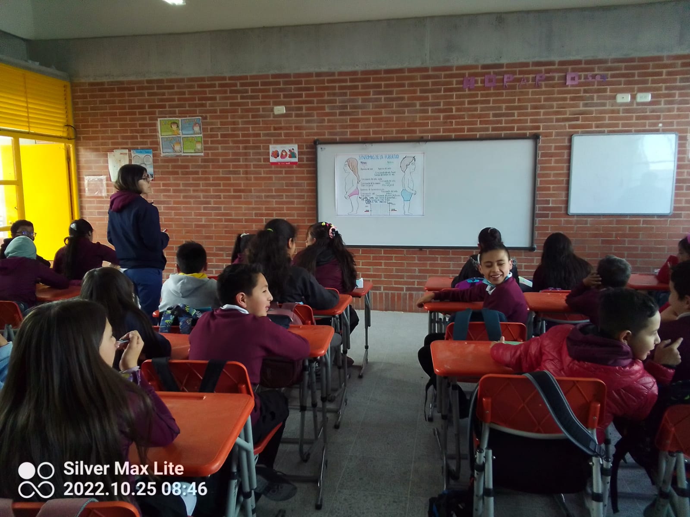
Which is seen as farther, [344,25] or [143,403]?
[344,25]

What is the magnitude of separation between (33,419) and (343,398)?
7.11 ft

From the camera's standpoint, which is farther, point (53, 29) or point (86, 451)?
point (53, 29)

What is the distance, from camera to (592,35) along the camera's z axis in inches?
179

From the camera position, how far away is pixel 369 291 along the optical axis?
3711mm

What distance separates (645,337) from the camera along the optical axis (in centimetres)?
160

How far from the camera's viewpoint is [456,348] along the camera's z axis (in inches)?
80.8

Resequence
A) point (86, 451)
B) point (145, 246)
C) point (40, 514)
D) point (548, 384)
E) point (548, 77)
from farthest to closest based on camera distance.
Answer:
point (548, 77) > point (145, 246) > point (548, 384) > point (86, 451) > point (40, 514)

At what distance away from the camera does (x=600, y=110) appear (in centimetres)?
463

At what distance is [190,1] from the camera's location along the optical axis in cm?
460

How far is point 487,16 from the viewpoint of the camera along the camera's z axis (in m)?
4.66

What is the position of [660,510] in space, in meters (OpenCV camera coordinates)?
(1.11, 0.89, 1.70)

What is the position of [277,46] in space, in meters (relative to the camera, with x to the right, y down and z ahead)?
(-0.72, -2.24, 5.07)

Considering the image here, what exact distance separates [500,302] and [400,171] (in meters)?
2.77

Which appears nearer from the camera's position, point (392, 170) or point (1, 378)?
point (1, 378)

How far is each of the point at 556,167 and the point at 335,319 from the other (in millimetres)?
2966

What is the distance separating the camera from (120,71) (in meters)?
5.40

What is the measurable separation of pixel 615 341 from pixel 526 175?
354 cm

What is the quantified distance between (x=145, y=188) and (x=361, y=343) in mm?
2180

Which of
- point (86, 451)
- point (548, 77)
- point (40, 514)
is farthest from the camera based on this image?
point (548, 77)

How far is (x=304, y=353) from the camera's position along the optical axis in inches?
78.2

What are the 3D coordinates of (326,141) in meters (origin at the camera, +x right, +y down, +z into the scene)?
(-0.20, -1.25, 5.11)

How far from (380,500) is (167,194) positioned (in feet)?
14.6
